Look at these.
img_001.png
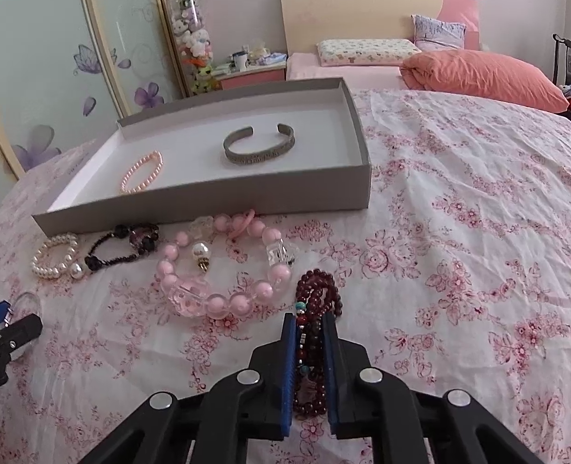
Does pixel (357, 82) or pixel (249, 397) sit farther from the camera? Pixel (357, 82)
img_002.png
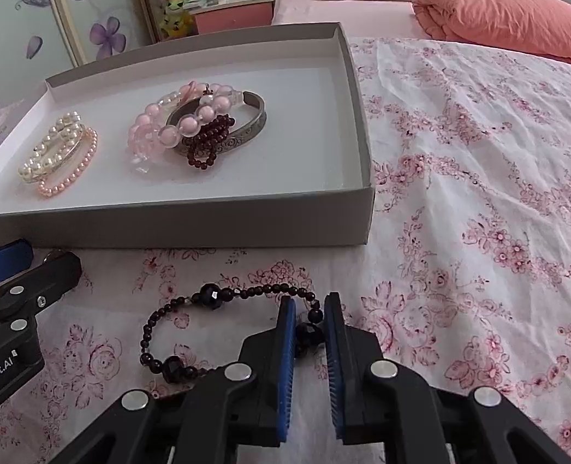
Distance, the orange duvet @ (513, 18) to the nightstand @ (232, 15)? 55.1 inches
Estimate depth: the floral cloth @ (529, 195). 5.9 inches
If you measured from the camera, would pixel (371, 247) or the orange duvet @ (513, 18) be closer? Pixel (371, 247)
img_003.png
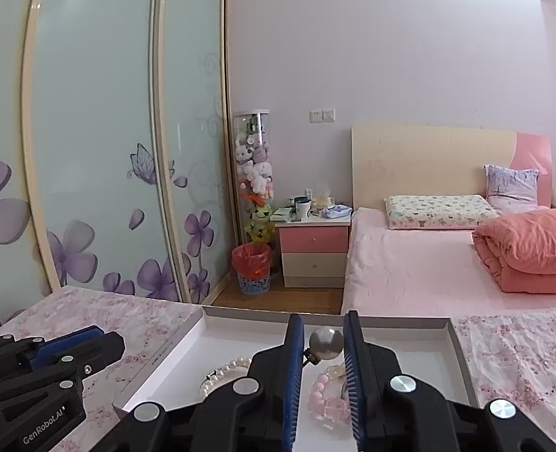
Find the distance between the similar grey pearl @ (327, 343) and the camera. 4.5 inches
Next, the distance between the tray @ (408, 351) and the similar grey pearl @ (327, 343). 10.8 inches
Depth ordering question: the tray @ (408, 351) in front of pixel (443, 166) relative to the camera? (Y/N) Y
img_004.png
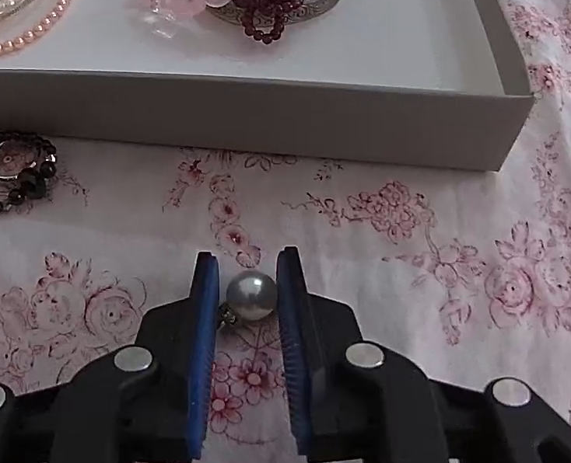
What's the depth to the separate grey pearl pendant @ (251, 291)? 4.8 inches
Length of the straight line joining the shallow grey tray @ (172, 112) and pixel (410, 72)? 3.7 inches
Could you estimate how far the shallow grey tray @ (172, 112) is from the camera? 5.3 inches
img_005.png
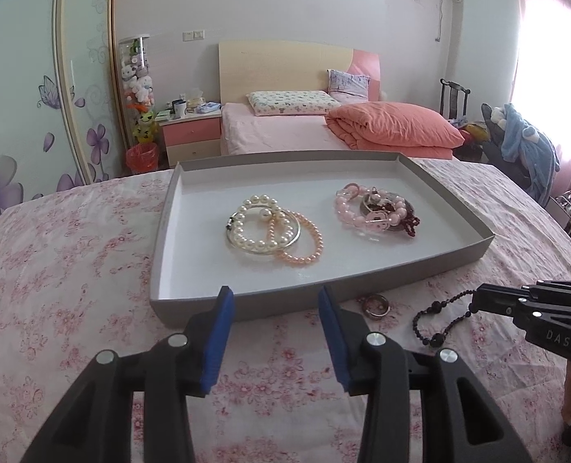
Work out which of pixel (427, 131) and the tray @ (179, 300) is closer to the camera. The tray @ (179, 300)
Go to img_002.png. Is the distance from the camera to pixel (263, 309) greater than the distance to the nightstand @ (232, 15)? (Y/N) N
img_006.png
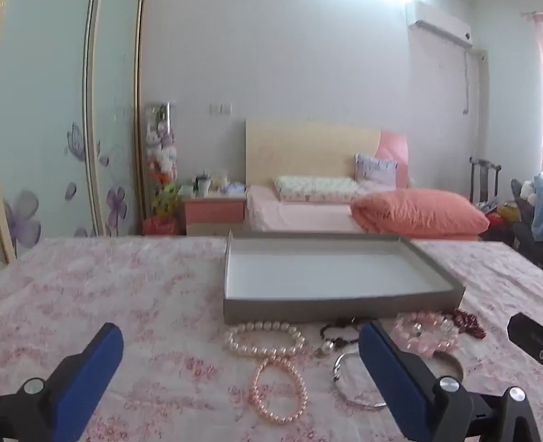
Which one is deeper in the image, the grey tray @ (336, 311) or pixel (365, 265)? Pixel (365, 265)
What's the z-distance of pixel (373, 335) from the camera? 3.9 inches
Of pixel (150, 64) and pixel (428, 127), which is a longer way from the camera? Pixel (428, 127)
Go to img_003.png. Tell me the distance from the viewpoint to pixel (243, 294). 83.4 inches
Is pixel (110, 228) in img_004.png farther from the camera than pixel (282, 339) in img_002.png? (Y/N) Y
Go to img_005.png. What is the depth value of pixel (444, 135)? 43.5 inches
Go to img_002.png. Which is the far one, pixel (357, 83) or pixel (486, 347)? Pixel (357, 83)
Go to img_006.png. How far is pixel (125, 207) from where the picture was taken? 73.4 inches
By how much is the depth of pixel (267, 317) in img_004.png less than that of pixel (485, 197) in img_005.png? 8.7 inches
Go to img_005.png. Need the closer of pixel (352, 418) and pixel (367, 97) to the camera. Pixel (352, 418)
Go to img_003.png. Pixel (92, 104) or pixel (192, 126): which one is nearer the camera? Pixel (92, 104)
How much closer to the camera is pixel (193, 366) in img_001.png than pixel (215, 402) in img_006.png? 2.6 inches
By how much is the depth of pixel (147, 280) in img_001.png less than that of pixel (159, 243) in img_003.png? 56.1 inches
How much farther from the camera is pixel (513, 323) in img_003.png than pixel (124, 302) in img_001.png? 7.3 inches
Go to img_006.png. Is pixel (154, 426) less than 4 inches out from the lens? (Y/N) N
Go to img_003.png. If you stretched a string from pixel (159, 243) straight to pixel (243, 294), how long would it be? 29.1 inches
